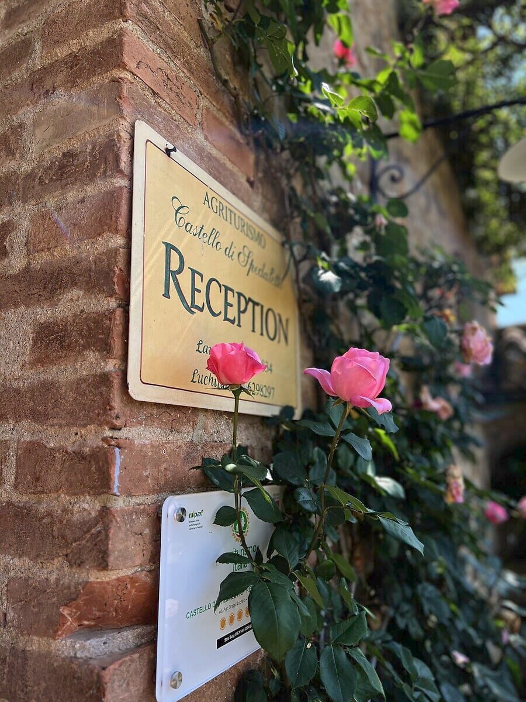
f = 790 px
Query: Estimate depth: the green leaf at pixel (273, 618).
A) 33 centimeters
B) 68 centimeters
C) 16 centimeters
D) 140 centimeters
Result: B
Query: Could you work out the distance between the green stem at pixel (236, 478) and the pink rose bloom at pixel (355, 378)?
A) 9 centimeters
B) 15 centimeters
C) 6 centimeters
D) 24 centimeters
Result: B
Query: Work out how far the pink rose bloom at pixel (355, 378) is from the camera's viewpoint.
A) 75 centimeters
B) 38 centimeters
C) 53 centimeters
D) 27 centimeters
Result: A
Query: What's the camera-distance offset of the spot at (194, 5) beyond the spot at (181, 577)?
A) 14 centimeters
B) 6 centimeters
C) 3 centimeters
Result: A
Query: In the actual world, the spot at (54, 213) is how far from the green leaf at pixel (273, 618)?
A) 88 centimeters
B) 43 centimeters
Result: B
Query: What's the camera's distance to the green stem at pixel (236, 478)?
A) 151 centimeters
B) 74 centimeters
Result: B
Query: What's the distance from my viewpoint to the spot at (88, 405)?
A) 144 centimeters
B) 70 centimeters
C) 299 centimeters
Result: B
